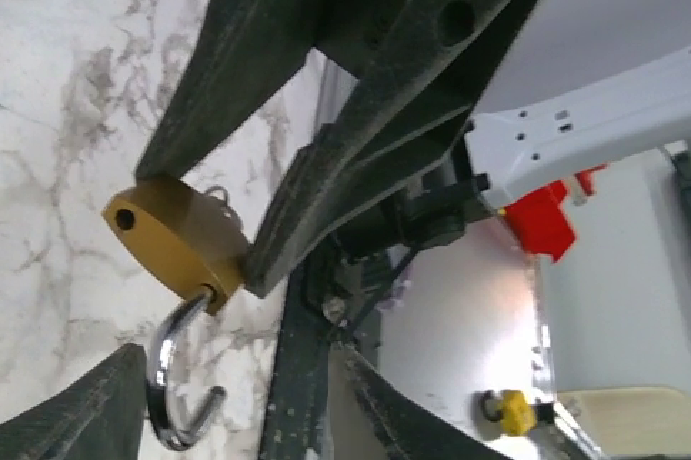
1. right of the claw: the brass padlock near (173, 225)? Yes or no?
no
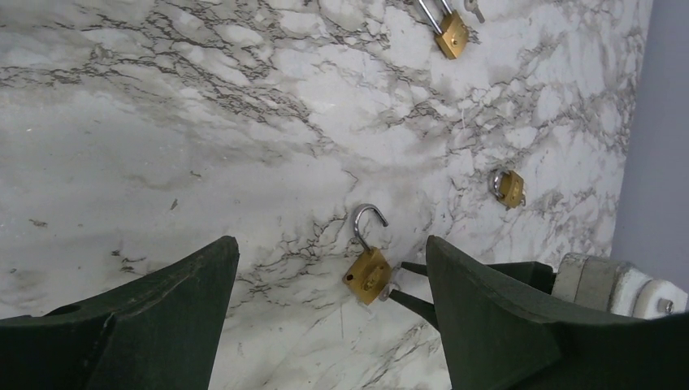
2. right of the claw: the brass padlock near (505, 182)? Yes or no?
yes
